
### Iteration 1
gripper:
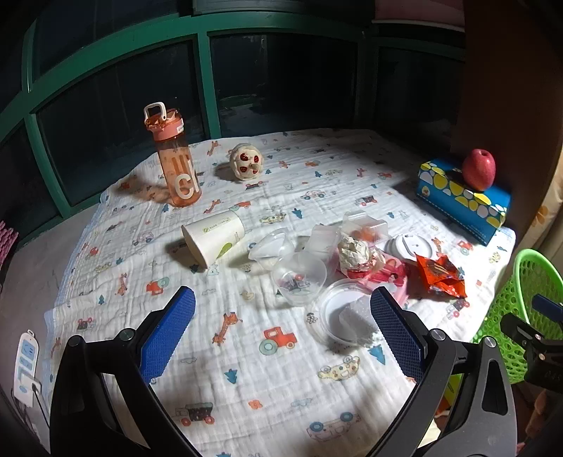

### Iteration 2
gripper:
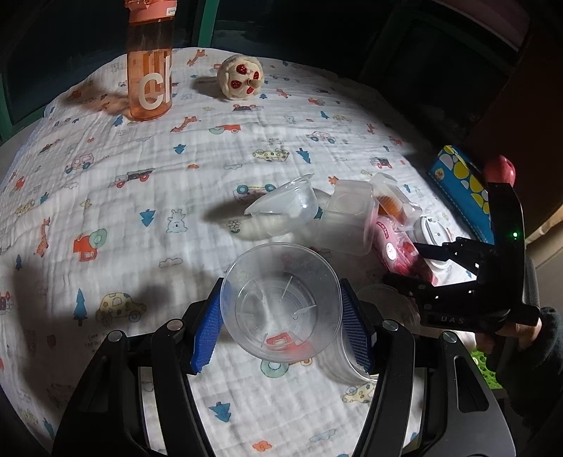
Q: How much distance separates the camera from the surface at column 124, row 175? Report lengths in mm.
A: It's about 194 millimeters away.
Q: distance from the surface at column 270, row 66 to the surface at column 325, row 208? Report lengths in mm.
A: Around 488 millimeters.
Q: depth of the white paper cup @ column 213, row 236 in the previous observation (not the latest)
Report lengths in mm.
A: Maybe 303 millimeters.
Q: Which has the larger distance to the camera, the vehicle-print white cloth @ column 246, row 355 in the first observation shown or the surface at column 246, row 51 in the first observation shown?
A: It would be the surface at column 246, row 51 in the first observation shown.
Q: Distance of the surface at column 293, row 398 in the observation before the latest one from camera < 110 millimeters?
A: Nope.
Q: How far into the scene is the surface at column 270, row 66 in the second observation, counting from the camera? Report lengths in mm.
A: Close to 468 millimeters.
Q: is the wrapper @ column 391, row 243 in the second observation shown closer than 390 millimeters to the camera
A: Yep.
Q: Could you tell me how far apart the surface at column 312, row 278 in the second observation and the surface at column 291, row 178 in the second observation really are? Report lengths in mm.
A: It's about 158 millimeters.
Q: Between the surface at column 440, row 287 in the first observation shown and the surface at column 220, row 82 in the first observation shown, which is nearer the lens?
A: The surface at column 440, row 287 in the first observation shown, I think.
